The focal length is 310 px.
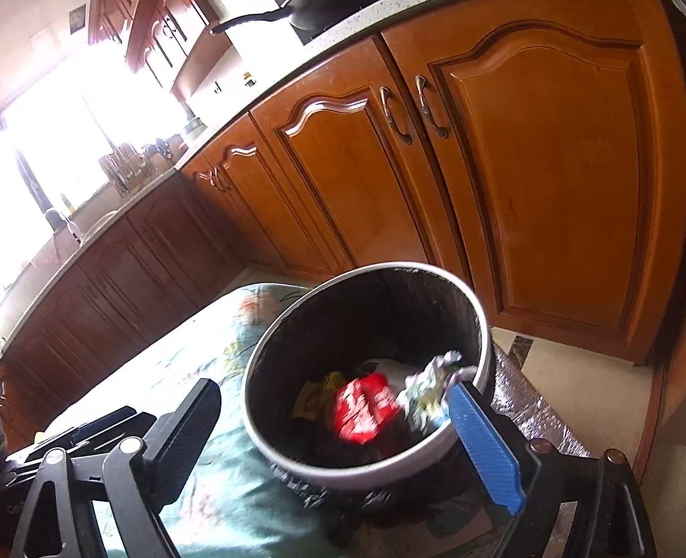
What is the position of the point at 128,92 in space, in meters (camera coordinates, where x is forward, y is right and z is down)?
(1.542, -1.571, -1.426)

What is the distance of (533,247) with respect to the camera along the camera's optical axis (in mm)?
490

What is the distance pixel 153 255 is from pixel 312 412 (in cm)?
147.7

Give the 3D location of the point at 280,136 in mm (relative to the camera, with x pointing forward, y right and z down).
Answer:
(722, -159, -369)

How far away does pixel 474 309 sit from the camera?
209 millimetres

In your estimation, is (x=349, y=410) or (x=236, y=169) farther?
(x=236, y=169)

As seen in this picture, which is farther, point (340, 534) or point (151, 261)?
point (151, 261)

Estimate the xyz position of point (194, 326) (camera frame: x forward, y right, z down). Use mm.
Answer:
(456, -243, 75)

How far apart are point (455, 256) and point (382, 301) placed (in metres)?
0.393

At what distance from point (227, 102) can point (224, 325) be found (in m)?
1.354

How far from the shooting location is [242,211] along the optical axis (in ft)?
3.966

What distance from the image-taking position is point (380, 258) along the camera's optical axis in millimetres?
833

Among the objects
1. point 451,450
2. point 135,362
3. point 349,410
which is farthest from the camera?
point 135,362

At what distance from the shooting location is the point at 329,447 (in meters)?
0.235

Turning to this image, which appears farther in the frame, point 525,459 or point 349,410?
point 349,410

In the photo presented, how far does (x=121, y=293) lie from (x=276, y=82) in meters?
1.318

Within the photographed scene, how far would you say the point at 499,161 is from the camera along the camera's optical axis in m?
0.428

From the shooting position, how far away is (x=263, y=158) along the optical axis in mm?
837

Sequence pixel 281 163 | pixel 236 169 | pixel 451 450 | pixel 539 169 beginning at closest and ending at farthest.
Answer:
pixel 451 450 → pixel 539 169 → pixel 281 163 → pixel 236 169

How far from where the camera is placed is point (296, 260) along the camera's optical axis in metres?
1.202

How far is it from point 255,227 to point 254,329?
0.937 m

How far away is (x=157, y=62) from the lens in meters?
1.217

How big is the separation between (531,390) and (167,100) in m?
2.317
